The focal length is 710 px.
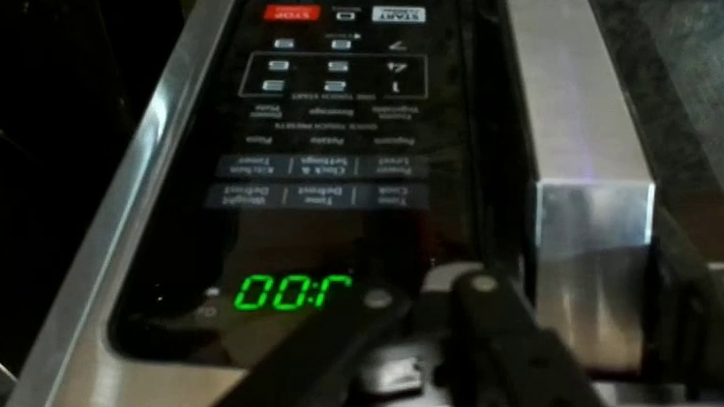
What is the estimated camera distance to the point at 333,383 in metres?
0.102

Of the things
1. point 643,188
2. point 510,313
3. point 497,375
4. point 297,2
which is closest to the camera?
point 497,375

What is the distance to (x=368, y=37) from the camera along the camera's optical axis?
0.823ft

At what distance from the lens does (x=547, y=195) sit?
138mm

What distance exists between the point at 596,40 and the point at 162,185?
0.389 ft

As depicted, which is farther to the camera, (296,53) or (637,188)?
(296,53)

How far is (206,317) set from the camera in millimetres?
166

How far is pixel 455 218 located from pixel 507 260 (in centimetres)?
3.0

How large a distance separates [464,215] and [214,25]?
123mm

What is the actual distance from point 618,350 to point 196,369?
3.48 inches

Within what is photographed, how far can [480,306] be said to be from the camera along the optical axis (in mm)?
118

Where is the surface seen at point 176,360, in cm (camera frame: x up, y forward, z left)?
(-3.3, 15.8, 3.9)

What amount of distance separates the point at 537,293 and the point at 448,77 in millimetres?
107

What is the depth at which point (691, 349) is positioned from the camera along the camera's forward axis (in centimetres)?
13.2

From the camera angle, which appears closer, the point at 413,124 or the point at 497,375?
the point at 497,375

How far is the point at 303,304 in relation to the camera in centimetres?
16.9

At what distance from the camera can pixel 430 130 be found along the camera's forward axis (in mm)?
211

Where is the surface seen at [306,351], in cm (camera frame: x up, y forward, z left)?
(-2.2, 10.9, 0.8)

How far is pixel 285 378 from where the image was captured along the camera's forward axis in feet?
0.338

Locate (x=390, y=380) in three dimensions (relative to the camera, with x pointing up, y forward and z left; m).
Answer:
(-0.029, 0.117, -0.005)

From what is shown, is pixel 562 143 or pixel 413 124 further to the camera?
pixel 413 124

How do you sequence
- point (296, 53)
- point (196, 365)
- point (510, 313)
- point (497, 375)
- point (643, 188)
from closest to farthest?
point (497, 375) < point (510, 313) < point (643, 188) < point (196, 365) < point (296, 53)

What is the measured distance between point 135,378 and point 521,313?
8.3 cm
